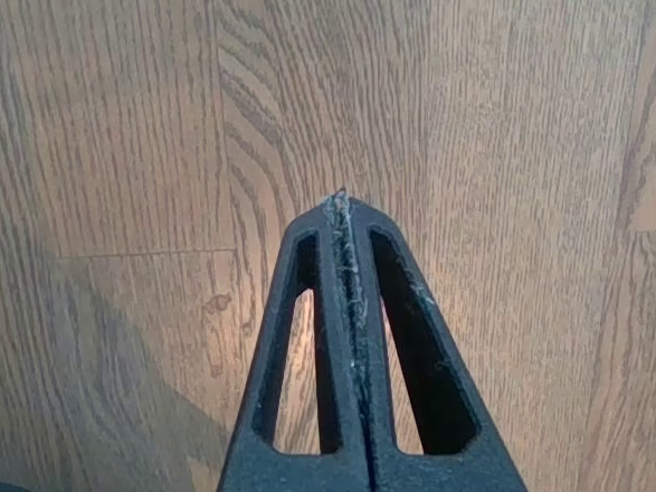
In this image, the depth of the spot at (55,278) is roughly 47.9 cm.
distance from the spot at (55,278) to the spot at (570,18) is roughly 36.2 cm
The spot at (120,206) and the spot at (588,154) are 29.6 cm apart.
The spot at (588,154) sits 45.4 cm from the camera.
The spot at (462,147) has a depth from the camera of 45.0 cm.
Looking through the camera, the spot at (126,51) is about 42.4 cm away.
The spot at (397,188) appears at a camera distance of 46.0 cm.
